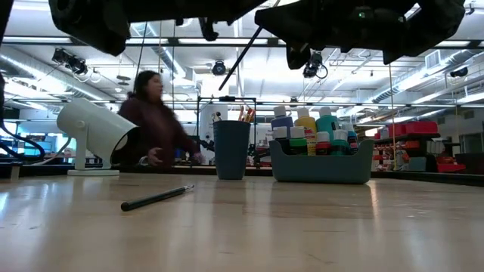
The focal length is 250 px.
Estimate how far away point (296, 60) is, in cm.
39.4
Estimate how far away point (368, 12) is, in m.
0.327
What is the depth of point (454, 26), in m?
0.335
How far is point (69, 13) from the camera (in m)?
0.268
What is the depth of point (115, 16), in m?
0.260
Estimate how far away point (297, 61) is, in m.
0.397
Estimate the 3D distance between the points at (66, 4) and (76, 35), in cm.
3.2
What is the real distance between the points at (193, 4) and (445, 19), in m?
0.326
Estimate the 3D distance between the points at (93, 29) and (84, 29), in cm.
0.9
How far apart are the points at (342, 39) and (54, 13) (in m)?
0.352
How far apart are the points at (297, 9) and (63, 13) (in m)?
0.277
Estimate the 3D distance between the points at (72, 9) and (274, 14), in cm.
23.3
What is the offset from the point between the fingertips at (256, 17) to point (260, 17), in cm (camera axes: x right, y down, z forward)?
0.5, 0.4, -0.6
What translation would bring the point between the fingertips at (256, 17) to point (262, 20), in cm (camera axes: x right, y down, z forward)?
0.8, 0.7, -0.6
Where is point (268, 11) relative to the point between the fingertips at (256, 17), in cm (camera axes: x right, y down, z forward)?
1.6, -0.4, -0.6
